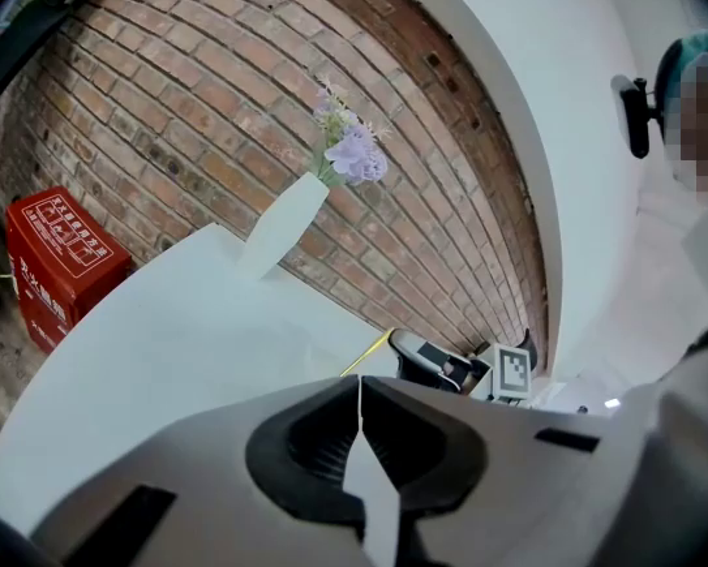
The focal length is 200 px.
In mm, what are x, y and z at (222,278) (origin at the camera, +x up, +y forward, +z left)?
(8, 301, 224)

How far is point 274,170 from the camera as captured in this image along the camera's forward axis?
1.221 ft

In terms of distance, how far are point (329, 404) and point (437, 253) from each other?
22.72 inches

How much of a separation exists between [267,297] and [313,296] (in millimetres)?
154

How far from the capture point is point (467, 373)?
0.706 ft

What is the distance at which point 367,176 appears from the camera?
27.5cm

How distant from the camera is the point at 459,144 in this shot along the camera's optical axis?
0.414 metres

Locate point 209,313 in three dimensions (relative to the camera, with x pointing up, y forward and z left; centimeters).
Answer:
(-4.3, 24.0, 20.2)

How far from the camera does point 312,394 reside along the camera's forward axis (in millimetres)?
82

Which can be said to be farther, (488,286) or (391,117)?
(488,286)

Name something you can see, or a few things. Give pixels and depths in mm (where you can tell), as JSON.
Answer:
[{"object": "spoon handle", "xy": [370, 349]}, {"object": "white vase", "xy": [286, 219], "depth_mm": 311}]

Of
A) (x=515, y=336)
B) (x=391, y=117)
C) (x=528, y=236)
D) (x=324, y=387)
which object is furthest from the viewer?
(x=515, y=336)

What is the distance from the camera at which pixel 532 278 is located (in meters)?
0.763

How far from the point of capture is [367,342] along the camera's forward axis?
54.0 centimetres

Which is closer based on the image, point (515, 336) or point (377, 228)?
point (377, 228)

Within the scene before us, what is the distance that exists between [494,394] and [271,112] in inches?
23.33

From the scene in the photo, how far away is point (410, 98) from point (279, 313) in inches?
21.83

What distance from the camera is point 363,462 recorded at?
0.219 meters
